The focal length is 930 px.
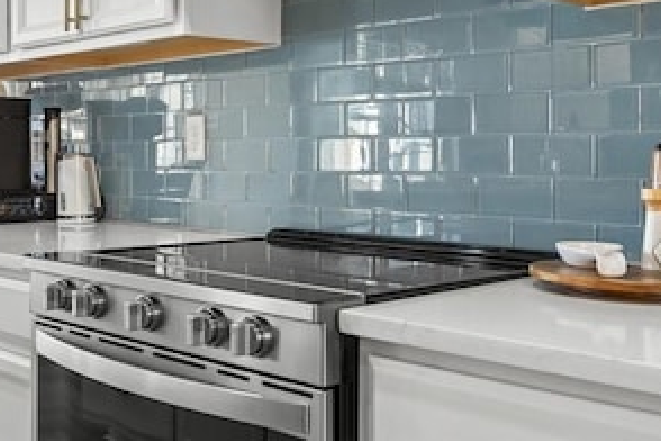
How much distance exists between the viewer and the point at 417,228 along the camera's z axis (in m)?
2.01

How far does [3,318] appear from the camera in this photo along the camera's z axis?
2.00 m

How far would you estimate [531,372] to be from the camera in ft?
3.82

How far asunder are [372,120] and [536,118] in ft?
1.31

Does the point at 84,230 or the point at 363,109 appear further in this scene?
the point at 84,230

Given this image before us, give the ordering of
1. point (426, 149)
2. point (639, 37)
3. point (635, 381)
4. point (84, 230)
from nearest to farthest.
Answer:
1. point (635, 381)
2. point (639, 37)
3. point (426, 149)
4. point (84, 230)

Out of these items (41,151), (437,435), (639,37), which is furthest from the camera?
(41,151)

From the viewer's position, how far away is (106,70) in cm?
276

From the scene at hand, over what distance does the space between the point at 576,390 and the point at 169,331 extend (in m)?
0.71

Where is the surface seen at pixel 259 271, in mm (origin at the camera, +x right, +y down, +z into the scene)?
(-128, 90, 1671)

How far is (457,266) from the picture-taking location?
1809 millimetres

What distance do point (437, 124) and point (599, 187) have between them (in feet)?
1.20

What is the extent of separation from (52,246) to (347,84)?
0.77m

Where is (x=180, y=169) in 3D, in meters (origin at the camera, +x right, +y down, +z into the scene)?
(-0.41, -0.14, 2.54)

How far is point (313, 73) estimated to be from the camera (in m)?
2.19

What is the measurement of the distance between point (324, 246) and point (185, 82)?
27.6 inches

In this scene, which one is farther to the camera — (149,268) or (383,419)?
(149,268)

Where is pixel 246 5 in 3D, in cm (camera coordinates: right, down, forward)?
(-20, -50, 216)

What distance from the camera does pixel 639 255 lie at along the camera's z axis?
169cm

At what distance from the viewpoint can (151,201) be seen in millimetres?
2634

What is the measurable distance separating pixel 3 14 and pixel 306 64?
93cm

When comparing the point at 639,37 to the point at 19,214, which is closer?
the point at 639,37

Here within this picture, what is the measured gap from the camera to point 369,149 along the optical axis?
6.83ft
